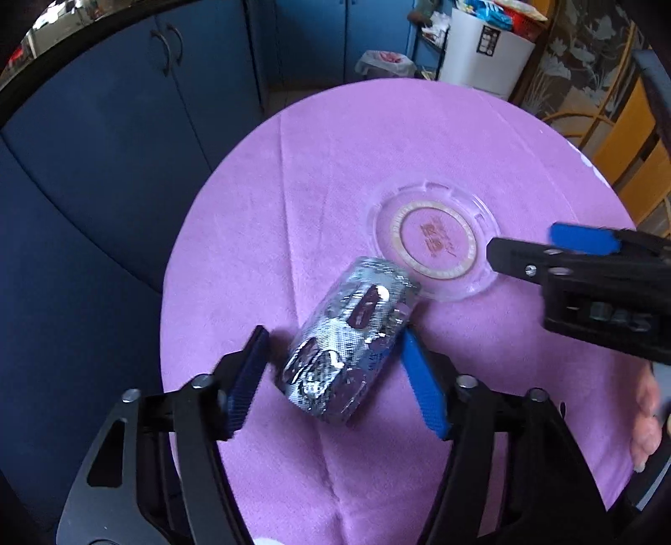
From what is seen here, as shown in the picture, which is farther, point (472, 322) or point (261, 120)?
point (261, 120)

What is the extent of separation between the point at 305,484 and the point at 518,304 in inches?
6.09

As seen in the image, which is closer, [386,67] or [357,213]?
[357,213]

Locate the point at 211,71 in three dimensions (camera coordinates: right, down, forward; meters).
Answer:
(-0.341, -0.549, 0.494)

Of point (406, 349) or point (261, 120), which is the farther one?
point (261, 120)

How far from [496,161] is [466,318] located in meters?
0.16

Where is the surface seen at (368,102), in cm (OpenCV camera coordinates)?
(3.4, -16.8, 21.8)

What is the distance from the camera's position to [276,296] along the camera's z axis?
0.13m

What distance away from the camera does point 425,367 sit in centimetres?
8.5

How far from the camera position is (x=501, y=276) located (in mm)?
137

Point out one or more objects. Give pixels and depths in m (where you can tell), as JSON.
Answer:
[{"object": "crushed silver can", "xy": [348, 348], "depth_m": 0.099}, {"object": "purple round table", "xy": [378, 147], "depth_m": 0.184}, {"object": "clear glass ashtray", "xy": [436, 245]}]

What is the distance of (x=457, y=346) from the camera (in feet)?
0.39

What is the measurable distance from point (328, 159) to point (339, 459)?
0.613 ft

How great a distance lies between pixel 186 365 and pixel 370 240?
4.92 inches

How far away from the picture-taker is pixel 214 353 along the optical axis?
0.392ft

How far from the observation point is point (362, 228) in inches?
5.93

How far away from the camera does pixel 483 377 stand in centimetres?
11.2

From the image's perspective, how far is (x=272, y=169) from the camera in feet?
0.57
